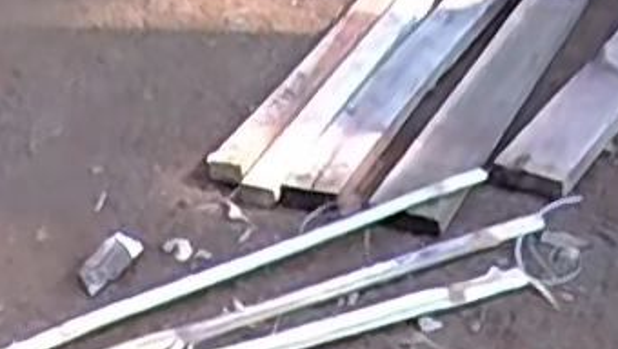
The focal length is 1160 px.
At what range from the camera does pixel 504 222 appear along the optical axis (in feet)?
4.612

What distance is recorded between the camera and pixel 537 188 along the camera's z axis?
1.443 m

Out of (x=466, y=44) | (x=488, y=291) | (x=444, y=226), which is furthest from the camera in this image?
(x=466, y=44)

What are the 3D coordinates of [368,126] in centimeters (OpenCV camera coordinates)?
(8.2, -6.7, 161.3)

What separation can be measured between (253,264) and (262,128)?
274mm

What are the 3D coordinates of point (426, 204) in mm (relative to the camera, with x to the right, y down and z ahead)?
(146, 37, 1432)

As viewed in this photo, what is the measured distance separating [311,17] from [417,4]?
0.199 meters

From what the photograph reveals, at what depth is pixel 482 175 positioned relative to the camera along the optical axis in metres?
1.440

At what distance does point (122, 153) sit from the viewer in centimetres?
163.7

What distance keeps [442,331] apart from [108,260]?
41.5 cm

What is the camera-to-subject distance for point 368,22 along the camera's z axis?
1910 millimetres

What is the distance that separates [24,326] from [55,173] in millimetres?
336

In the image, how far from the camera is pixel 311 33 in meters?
1.975

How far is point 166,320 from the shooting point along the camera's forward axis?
1.310 m

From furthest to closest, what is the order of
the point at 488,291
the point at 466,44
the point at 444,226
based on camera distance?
1. the point at 466,44
2. the point at 444,226
3. the point at 488,291

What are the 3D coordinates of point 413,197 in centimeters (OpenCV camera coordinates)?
(13.1, 2.8, 144.4)

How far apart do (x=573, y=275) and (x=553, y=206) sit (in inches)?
4.96

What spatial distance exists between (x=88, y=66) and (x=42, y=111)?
155 millimetres

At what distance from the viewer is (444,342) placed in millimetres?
1209

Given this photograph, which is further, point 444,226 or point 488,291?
point 444,226

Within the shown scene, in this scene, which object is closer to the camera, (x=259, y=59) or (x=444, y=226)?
(x=444, y=226)

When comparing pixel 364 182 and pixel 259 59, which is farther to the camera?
pixel 259 59

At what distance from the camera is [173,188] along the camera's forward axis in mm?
1570
